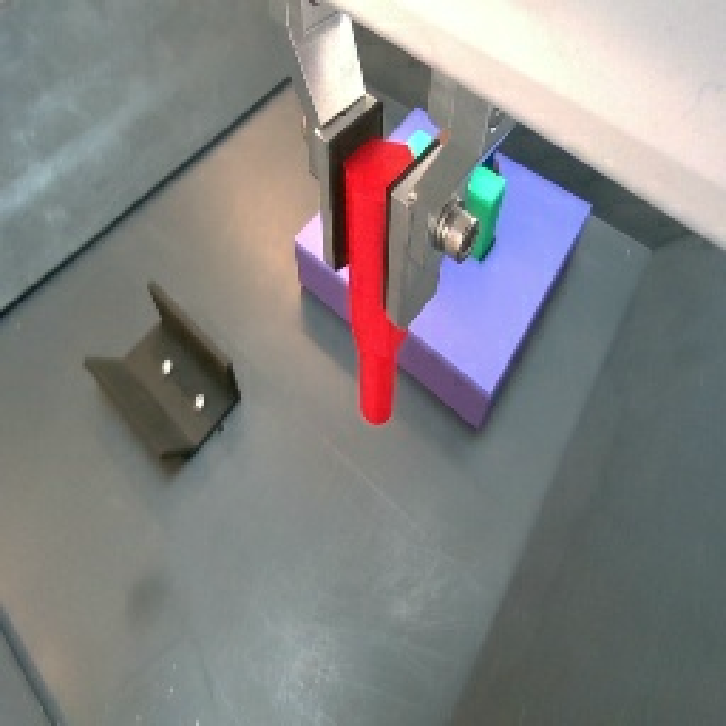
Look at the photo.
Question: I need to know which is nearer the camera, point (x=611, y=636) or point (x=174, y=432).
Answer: point (x=611, y=636)

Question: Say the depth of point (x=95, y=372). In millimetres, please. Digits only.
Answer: 409

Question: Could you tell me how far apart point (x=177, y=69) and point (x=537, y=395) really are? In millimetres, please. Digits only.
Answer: 550

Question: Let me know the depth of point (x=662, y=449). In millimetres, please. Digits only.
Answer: 340

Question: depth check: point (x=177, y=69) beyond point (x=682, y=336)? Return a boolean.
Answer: True

